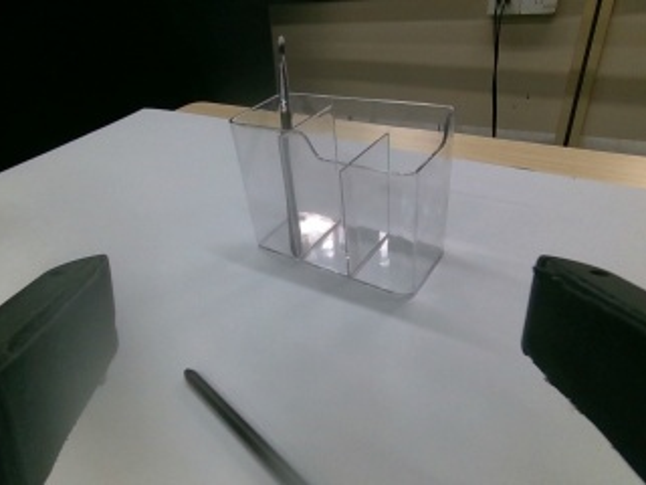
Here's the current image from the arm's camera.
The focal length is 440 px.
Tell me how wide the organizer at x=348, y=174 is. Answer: Approximately 13.1 centimeters.
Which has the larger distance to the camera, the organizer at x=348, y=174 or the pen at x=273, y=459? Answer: The organizer.
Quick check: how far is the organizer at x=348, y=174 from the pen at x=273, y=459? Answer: Approximately 14.8 centimeters.
